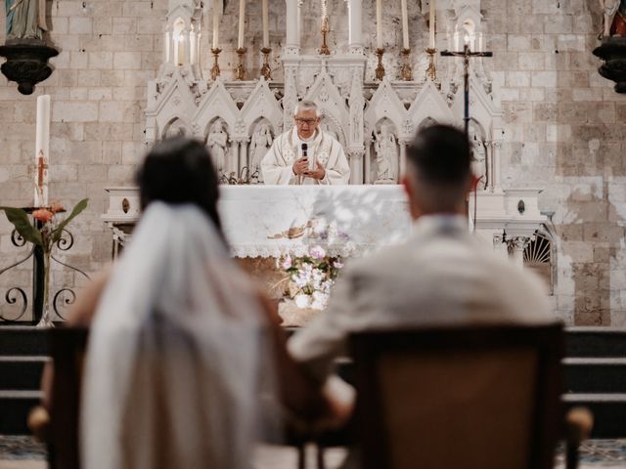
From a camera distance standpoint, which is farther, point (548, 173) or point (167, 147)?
point (548, 173)

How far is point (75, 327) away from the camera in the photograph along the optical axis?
1972 mm

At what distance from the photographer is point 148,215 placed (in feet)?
6.66

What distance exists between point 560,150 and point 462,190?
27.9ft

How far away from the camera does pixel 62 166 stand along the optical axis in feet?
33.5

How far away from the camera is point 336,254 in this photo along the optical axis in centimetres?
627

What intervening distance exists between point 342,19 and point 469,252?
873cm

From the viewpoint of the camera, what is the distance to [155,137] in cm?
866

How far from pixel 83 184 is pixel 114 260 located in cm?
143

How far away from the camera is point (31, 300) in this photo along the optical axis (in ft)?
33.1

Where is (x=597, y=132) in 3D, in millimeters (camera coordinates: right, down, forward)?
(3381, -1216, 10141)

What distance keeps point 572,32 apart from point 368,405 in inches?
369

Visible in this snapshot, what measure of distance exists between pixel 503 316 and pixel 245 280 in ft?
1.96

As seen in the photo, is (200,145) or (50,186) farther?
(50,186)

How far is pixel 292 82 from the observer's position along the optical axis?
28.5ft

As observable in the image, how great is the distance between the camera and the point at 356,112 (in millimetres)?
8523

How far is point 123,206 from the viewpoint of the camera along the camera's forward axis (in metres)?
8.52

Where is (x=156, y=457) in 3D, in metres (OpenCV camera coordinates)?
(-0.35, 0.50, 1.92)

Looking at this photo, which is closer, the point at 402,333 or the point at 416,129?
the point at 402,333

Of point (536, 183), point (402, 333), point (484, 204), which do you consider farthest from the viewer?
point (536, 183)

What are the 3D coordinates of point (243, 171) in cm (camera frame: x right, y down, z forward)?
(-71, -64, 866)

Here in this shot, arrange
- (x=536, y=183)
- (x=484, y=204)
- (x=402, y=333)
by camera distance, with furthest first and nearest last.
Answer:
(x=536, y=183) > (x=484, y=204) > (x=402, y=333)

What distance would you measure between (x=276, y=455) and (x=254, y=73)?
8.37 metres
